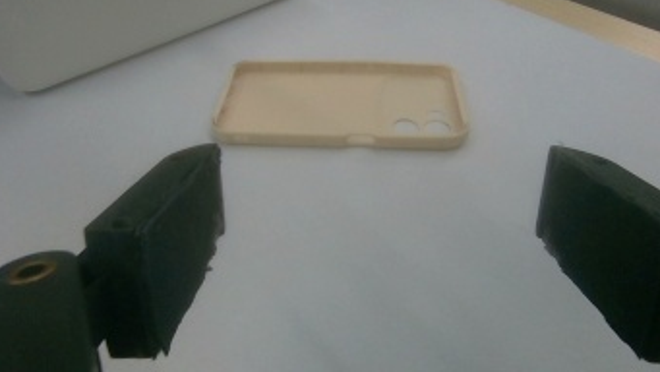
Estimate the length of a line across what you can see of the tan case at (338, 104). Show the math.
Real span ~ 17.0 cm
Opposite edges: (222, 101), (464, 108)
Apparent span = sqrt((464 - 222)**2 + (108 - 101)**2) = 242 px
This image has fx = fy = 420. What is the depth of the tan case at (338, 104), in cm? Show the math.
Distance = focal length * real span / apparent span = 420 * 17.0 / 242 = 29.5 cm
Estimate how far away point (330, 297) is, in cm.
20.0
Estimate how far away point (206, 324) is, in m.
0.192
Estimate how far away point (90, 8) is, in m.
0.297
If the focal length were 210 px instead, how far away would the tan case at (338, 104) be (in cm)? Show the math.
Distance = focal length * real span / apparent span = 210 * 17.0 / 242 = 14.8 cm
